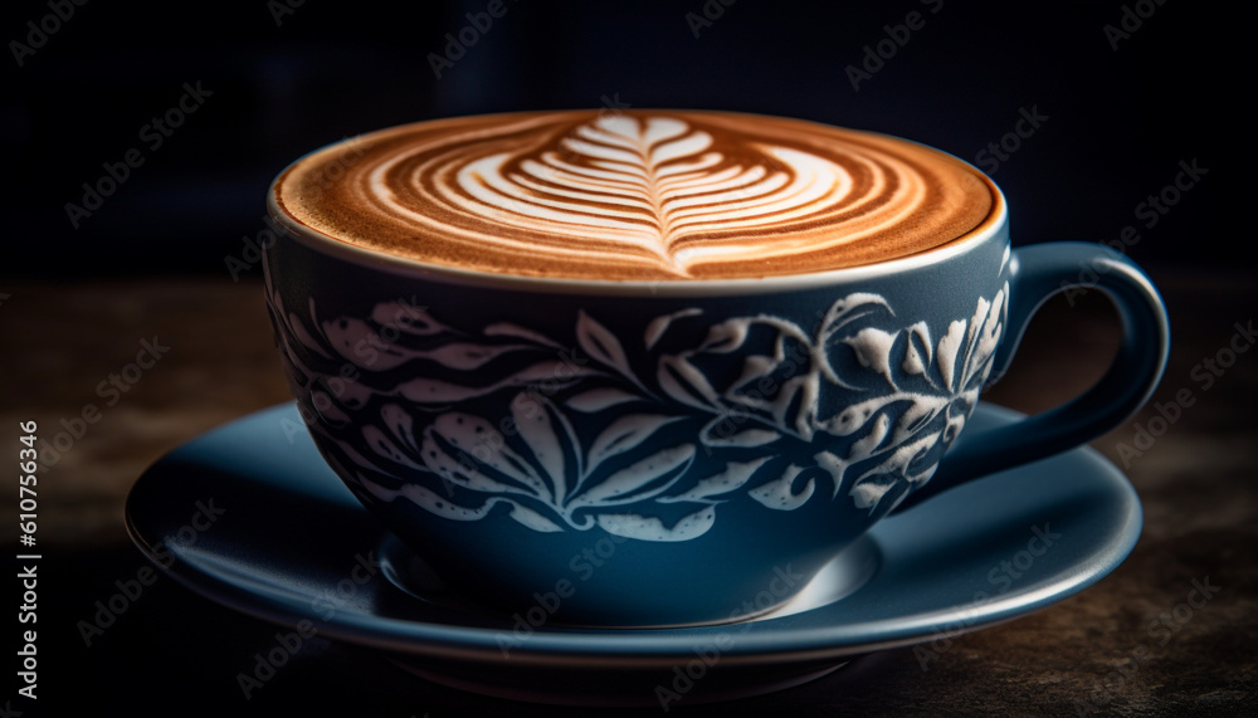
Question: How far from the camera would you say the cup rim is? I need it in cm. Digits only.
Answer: 27.1

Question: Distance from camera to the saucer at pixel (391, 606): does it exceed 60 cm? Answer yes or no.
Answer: no

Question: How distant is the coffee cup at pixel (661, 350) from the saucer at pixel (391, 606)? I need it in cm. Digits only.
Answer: 6.0

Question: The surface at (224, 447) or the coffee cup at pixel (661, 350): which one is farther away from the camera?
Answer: surface at (224, 447)

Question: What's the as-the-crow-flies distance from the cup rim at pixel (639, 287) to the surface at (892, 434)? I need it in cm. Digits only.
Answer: 4.9

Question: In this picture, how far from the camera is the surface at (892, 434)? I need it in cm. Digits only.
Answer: 29.5

